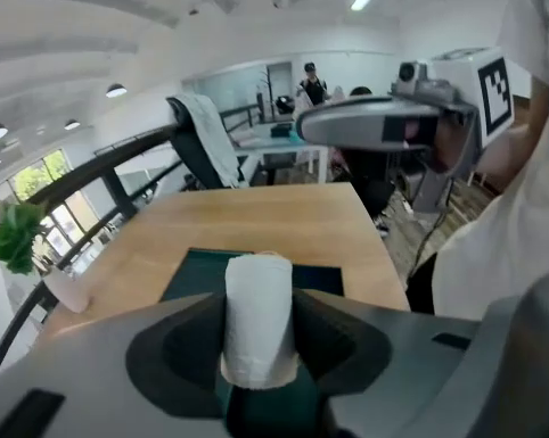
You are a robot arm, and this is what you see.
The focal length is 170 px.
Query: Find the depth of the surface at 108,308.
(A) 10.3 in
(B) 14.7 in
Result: A
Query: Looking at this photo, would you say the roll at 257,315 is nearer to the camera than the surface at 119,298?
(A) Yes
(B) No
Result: A
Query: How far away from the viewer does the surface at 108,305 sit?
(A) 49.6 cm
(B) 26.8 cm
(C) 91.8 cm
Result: B
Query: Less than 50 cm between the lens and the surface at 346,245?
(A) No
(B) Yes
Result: B
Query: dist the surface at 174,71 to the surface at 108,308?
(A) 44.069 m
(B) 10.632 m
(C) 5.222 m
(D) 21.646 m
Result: C
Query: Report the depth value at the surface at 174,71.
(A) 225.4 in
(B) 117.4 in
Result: B
